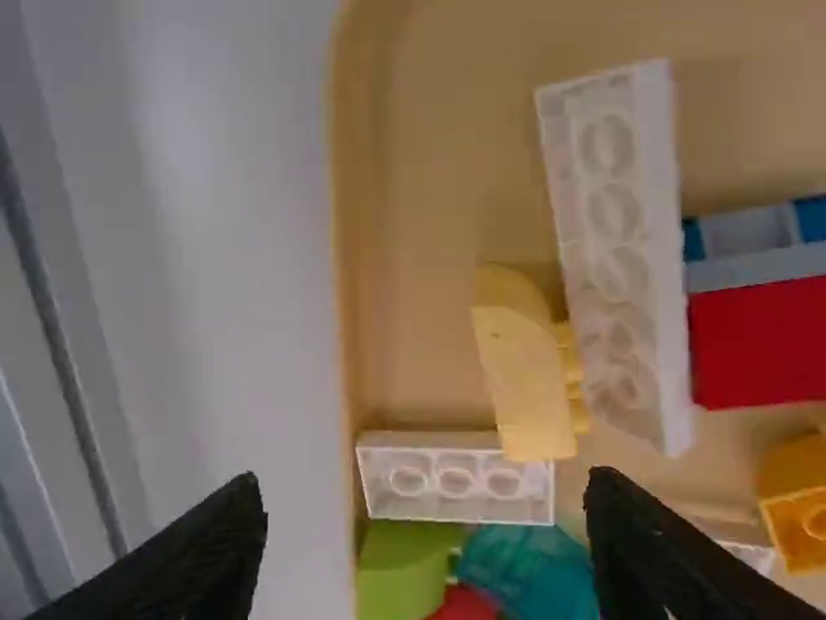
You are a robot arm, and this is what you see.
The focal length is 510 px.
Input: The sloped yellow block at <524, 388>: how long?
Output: about 2.2 inches
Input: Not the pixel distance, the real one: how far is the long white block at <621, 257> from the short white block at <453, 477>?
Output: about 3.6 inches
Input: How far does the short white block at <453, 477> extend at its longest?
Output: about 2.6 inches
